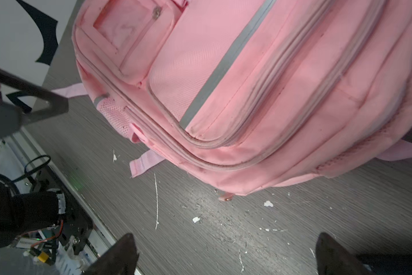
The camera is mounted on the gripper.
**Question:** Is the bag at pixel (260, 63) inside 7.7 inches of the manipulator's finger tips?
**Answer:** yes

